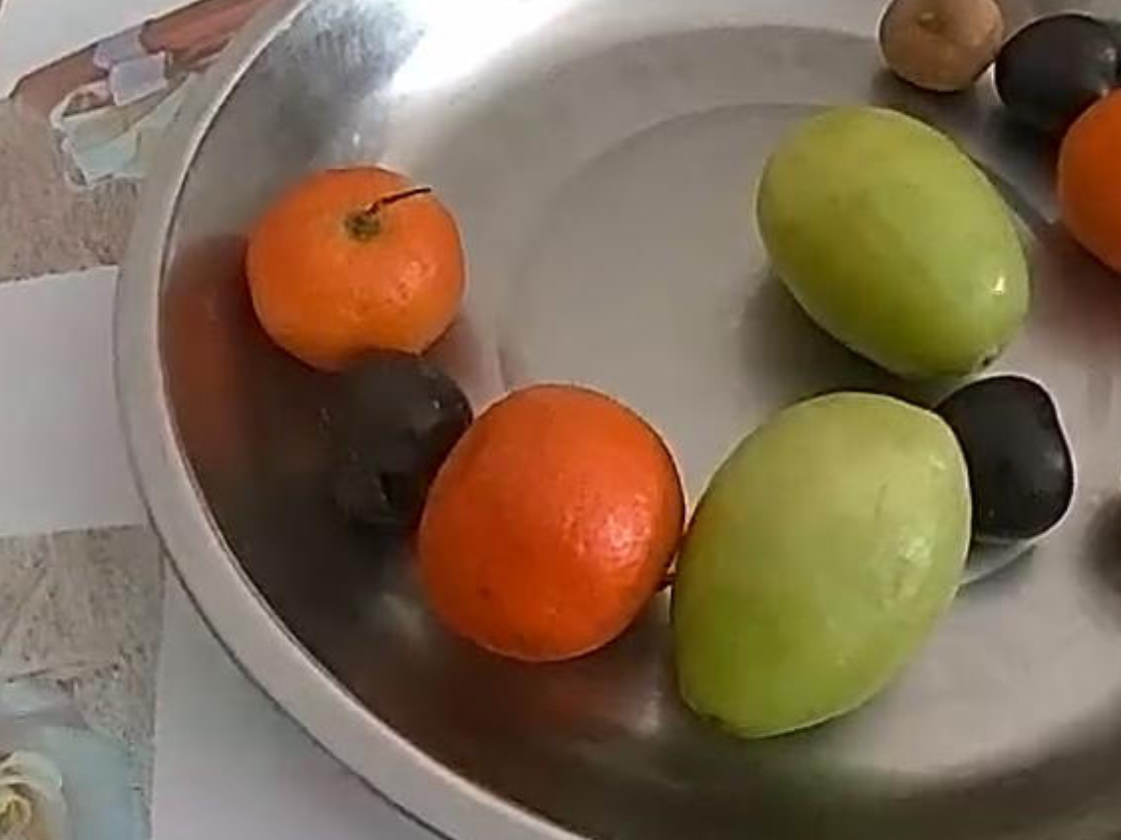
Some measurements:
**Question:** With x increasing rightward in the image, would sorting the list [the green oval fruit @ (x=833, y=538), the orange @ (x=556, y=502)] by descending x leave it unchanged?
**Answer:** Yes.

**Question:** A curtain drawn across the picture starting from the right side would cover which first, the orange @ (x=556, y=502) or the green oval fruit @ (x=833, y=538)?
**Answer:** The green oval fruit.

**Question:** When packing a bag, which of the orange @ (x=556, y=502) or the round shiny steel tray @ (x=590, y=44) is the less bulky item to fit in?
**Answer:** The orange.

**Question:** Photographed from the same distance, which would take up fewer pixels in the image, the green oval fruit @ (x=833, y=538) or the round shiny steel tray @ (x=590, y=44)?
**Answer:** The green oval fruit.

